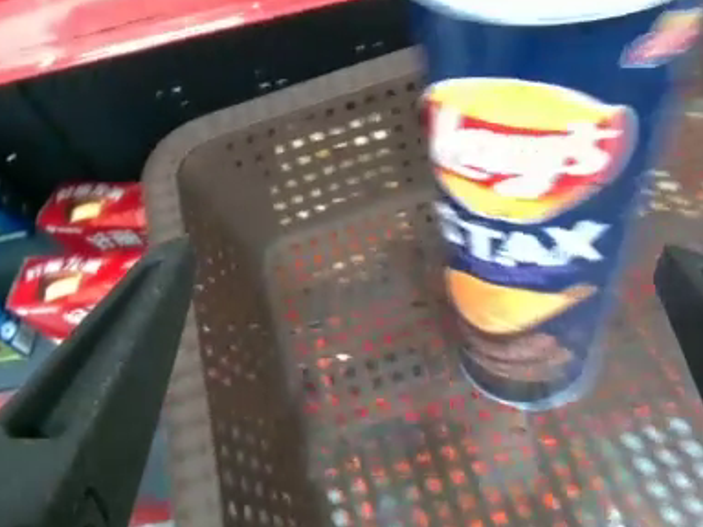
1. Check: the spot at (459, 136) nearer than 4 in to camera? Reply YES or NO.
NO.
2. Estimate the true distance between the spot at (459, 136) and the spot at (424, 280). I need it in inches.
7.4 in.
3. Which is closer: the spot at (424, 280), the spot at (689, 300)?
The spot at (689, 300).
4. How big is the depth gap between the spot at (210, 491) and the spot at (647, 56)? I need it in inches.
3.6 in.
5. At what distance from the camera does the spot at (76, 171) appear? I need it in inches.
29.1 in.
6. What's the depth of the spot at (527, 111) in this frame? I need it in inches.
5.2 in.
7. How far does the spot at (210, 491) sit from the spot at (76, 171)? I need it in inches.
24.6 in.
